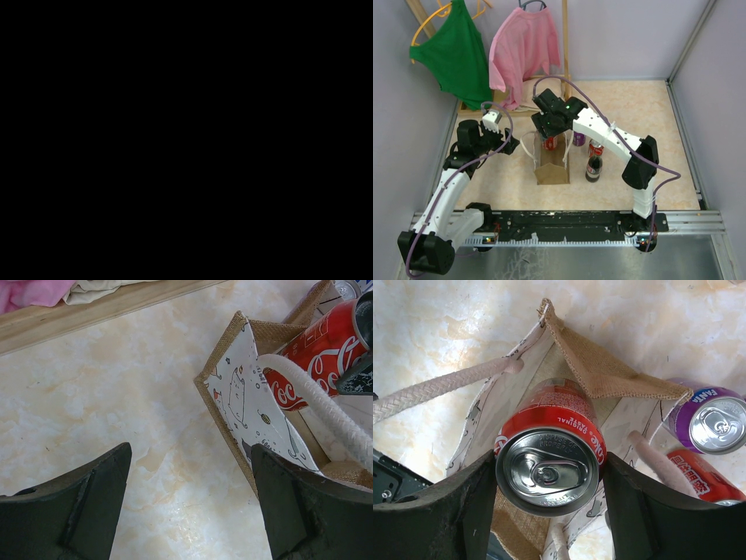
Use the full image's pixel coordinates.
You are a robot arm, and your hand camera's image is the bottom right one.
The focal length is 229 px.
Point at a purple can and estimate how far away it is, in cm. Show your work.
Location: (707, 423)
Endpoints: (704, 388), (704, 453)
Size in the image = 453 - 388 = 65 px
Real size ≈ 5.9 cm
Distance = focal length * real size / size in the image = 229 * 5.9 / 65 = 20.8 cm
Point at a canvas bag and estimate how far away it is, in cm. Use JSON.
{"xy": [606, 378], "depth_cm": 20.9}
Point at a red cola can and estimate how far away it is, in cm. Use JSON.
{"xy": [548, 464], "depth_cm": 11.4}
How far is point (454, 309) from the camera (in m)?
0.294
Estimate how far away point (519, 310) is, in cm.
28.7
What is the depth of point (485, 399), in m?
0.185
